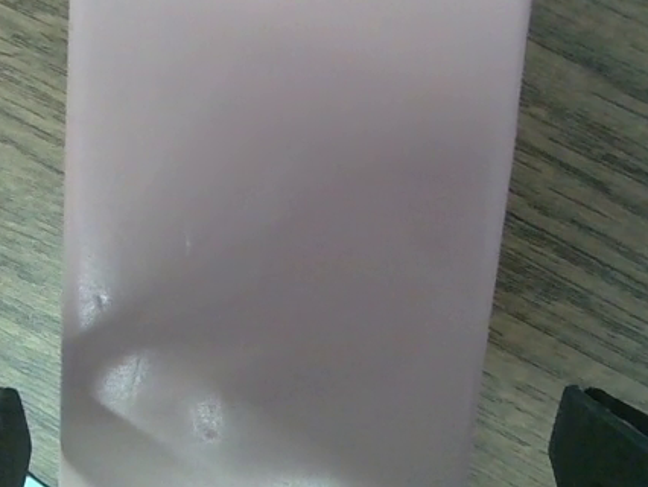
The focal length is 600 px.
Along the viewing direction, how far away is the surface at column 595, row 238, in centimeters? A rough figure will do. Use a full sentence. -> The distance between the lens and the surface at column 595, row 238 is 12 cm.
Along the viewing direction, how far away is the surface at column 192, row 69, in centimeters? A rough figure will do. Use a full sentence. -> The distance between the lens and the surface at column 192, row 69 is 9 cm.
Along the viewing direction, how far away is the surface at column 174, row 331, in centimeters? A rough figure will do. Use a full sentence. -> The distance between the lens and the surface at column 174, row 331 is 9 cm.
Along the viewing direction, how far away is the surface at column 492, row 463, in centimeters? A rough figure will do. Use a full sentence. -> The distance between the lens and the surface at column 492, row 463 is 13 cm.
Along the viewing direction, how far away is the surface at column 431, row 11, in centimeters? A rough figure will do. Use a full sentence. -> The distance between the lens and the surface at column 431, row 11 is 8 cm.
